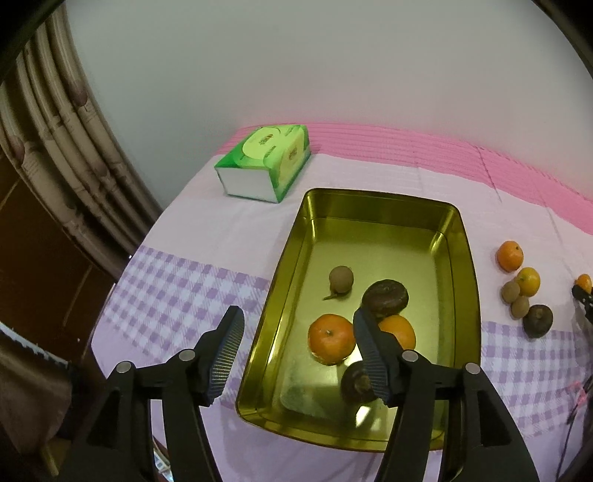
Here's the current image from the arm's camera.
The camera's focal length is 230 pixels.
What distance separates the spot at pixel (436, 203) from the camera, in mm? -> 209
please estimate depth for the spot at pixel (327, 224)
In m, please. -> 0.271
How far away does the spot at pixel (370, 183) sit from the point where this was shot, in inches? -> 12.2
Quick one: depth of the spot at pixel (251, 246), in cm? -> 27.1
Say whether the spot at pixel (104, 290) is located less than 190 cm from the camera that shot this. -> Yes.
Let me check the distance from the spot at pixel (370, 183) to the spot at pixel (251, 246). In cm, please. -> 19.0
